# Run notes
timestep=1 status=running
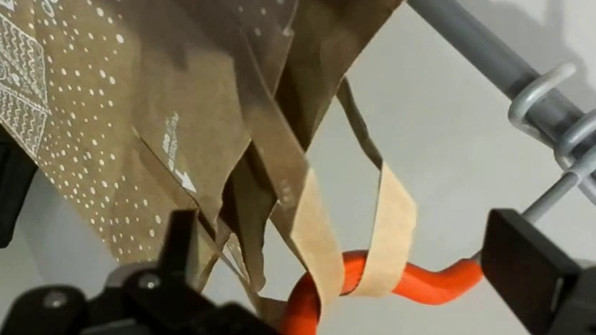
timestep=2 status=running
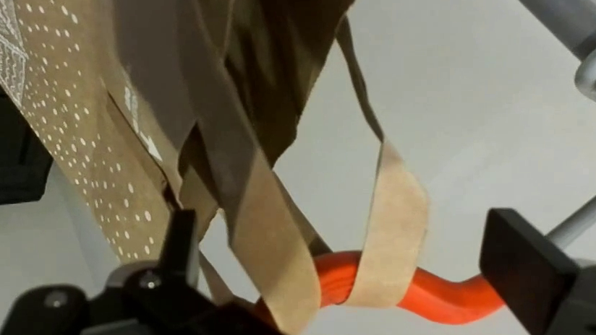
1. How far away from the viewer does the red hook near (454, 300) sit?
around 20.0 centimetres
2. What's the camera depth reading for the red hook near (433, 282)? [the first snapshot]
around 26.1 centimetres
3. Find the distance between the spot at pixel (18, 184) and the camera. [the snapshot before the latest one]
around 116.9 centimetres
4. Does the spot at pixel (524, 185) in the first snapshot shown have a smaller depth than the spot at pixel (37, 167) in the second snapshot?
yes
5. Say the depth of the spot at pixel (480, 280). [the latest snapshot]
around 21.1 centimetres
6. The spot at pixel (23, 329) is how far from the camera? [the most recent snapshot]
around 9.3 centimetres
